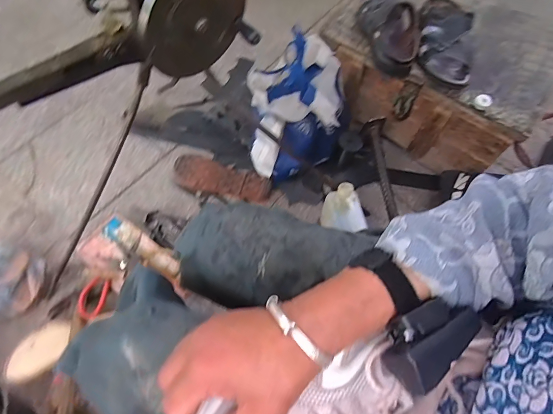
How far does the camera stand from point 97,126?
933 millimetres

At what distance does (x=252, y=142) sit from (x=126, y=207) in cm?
33.0

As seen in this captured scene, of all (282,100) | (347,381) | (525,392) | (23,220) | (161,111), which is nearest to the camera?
(525,392)

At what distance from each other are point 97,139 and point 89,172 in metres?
0.094

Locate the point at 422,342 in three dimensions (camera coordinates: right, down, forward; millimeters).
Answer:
(95, 88, 242)

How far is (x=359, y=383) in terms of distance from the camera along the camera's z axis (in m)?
0.270

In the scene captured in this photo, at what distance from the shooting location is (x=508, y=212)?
27.3cm

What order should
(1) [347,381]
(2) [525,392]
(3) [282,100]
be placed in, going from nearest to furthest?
1. (2) [525,392]
2. (1) [347,381]
3. (3) [282,100]

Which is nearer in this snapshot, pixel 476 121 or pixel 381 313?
pixel 381 313

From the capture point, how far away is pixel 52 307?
722 millimetres

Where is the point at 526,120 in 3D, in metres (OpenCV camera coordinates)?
(0.471, -0.164, 0.699)

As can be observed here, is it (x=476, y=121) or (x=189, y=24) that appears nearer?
(x=189, y=24)

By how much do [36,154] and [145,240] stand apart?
39.5cm

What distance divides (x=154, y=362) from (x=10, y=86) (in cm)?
35.7

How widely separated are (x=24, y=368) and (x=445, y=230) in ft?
2.412

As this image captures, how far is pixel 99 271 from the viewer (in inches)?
28.70

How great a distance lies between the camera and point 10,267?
0.708 metres

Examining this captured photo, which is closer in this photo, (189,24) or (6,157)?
(189,24)

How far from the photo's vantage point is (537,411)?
212 mm

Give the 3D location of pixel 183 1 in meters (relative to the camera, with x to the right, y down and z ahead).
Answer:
(-0.117, -0.260, 0.456)

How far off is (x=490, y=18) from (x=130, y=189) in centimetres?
86.4

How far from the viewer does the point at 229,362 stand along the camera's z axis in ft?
0.777

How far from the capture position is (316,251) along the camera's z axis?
0.390m
